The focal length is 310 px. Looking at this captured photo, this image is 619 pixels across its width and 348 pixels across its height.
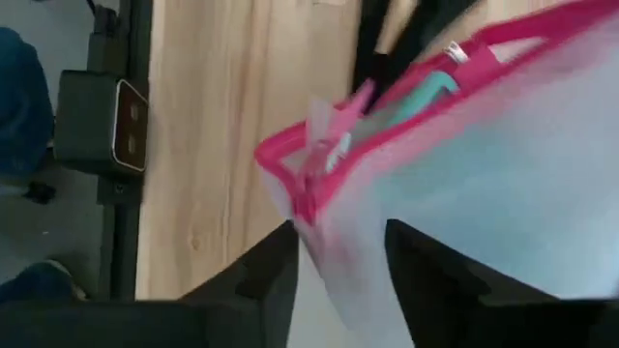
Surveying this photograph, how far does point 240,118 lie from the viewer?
0.705ft

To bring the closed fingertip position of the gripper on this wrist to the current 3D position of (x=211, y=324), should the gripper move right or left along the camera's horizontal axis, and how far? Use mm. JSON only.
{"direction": "left", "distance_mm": 22}

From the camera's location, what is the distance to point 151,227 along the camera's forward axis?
19.4 cm

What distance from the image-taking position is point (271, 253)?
0.077 m

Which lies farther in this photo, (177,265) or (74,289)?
(74,289)

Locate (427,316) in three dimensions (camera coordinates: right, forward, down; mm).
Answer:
(28, 76, 34)

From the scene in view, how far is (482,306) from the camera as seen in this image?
0.184 feet

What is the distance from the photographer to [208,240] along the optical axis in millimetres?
201

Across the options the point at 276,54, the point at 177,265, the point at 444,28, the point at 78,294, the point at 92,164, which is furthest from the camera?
the point at 78,294

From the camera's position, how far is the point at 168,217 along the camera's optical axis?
19.7cm

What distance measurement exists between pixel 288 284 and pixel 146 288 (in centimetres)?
14.7

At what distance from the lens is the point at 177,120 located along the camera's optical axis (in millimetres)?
205

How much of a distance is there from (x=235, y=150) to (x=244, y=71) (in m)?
0.057

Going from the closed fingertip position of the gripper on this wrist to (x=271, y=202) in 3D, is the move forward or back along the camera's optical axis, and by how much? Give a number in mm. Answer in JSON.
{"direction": "forward", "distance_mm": 105}

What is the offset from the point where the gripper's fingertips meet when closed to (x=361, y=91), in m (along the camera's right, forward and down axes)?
(0.011, 0.025, -0.055)

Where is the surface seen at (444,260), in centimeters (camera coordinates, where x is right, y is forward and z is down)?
(3.1, 7.3, 2.0)

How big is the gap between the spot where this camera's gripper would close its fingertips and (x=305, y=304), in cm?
12.4

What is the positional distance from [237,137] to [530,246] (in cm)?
18.1

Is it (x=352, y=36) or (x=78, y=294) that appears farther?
(x=78, y=294)

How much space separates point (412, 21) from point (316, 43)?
129 mm

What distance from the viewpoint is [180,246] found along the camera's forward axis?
197 mm

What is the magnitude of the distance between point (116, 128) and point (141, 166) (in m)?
0.038

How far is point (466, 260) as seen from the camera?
7.4cm

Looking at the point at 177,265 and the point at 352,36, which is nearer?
the point at 177,265

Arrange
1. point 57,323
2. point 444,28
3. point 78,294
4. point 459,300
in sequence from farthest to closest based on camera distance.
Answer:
point 78,294 > point 444,28 > point 459,300 > point 57,323

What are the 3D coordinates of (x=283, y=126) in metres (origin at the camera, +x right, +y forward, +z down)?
(-0.019, 0.221, -0.035)

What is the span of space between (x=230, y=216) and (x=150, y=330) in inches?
6.89
